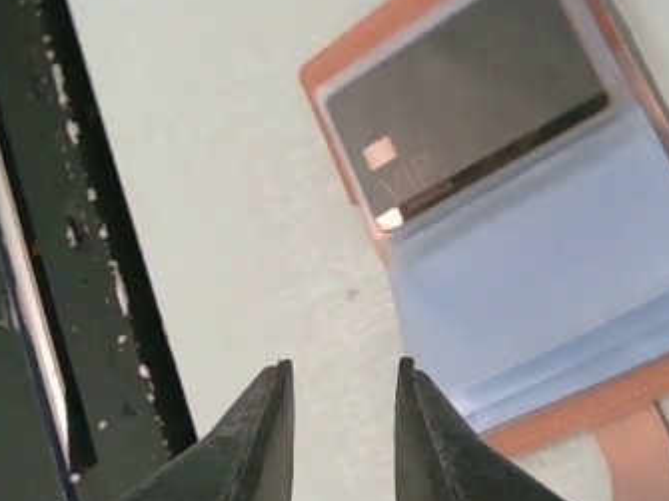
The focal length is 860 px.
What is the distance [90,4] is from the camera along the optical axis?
38.1cm

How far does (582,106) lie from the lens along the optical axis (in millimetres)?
261

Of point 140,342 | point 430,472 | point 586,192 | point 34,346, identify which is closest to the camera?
point 430,472

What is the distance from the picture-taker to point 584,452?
26.8 cm

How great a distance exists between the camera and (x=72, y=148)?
1.250 feet

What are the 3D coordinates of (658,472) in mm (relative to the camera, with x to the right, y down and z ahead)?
(98, 67, 255)

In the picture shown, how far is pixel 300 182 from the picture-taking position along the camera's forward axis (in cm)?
32.4

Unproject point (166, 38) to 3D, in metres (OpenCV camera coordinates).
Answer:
(-0.069, -0.087, 0.359)

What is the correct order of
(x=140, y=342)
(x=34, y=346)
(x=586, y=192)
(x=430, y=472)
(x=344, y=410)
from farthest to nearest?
(x=34, y=346) > (x=140, y=342) > (x=344, y=410) > (x=586, y=192) > (x=430, y=472)

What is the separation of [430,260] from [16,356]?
0.687ft

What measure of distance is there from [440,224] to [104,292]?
0.160m

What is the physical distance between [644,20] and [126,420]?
0.249 metres

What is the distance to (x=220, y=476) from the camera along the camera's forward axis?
9.4cm

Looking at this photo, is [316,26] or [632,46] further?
[316,26]

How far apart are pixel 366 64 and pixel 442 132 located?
0.131ft

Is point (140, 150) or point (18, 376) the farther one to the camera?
point (18, 376)

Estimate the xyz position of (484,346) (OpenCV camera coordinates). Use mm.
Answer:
(47, 30, 267)

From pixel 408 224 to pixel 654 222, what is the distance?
79 mm

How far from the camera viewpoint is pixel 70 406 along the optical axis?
0.377 m

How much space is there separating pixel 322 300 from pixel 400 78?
0.277 ft

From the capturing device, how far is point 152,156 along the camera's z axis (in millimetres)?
361

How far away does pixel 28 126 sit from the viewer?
0.395 meters

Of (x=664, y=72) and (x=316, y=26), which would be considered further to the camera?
(x=316, y=26)
